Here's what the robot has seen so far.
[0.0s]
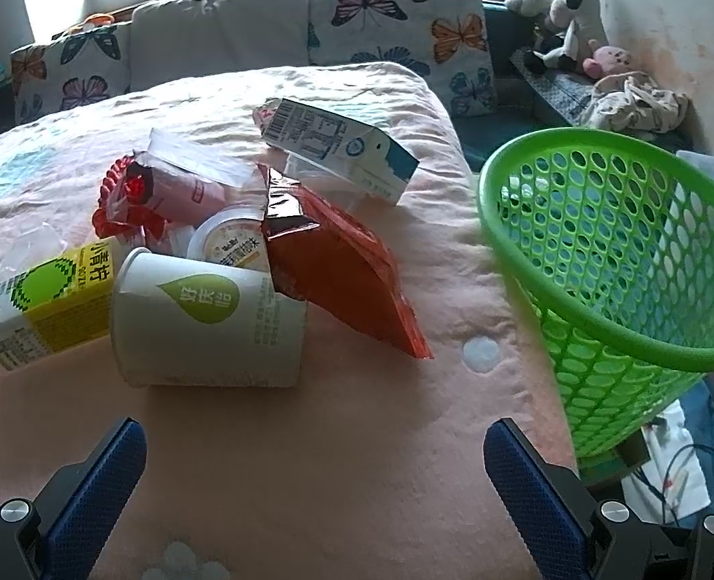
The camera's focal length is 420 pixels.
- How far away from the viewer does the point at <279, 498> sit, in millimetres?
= 167
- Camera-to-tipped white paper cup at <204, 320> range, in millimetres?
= 165
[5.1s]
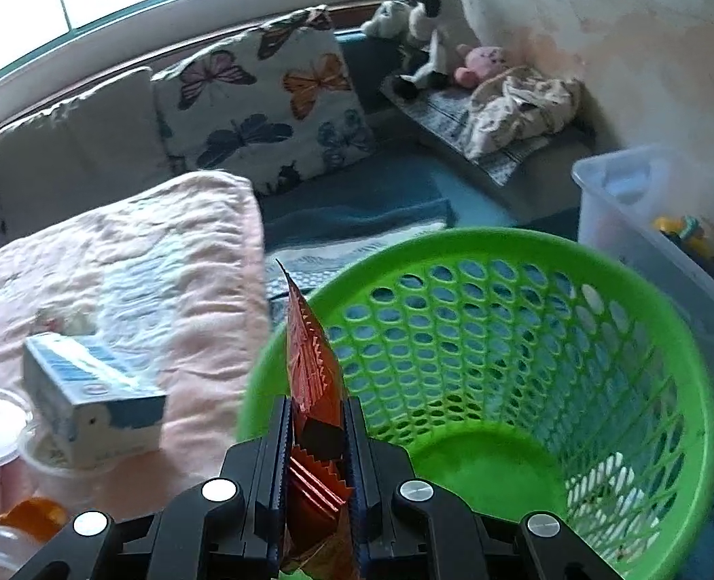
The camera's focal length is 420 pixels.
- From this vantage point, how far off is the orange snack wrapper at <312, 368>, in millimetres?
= 116
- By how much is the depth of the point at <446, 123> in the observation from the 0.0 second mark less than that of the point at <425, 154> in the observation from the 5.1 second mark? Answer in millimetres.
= 735
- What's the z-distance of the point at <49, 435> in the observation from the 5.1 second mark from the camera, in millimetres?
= 194
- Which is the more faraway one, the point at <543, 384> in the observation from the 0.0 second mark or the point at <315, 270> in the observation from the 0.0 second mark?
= point at <543, 384> in the observation from the 0.0 second mark
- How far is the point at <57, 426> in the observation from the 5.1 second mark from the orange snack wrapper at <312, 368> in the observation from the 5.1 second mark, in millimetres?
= 184
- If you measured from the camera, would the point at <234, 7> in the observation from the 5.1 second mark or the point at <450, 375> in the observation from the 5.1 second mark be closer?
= point at <450, 375> in the observation from the 5.1 second mark
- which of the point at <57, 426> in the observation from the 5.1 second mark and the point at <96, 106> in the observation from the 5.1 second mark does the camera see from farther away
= point at <96, 106> in the observation from the 5.1 second mark
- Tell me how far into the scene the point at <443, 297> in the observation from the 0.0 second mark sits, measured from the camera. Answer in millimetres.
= 250
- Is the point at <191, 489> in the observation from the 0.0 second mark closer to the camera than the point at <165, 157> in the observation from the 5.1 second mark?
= Yes
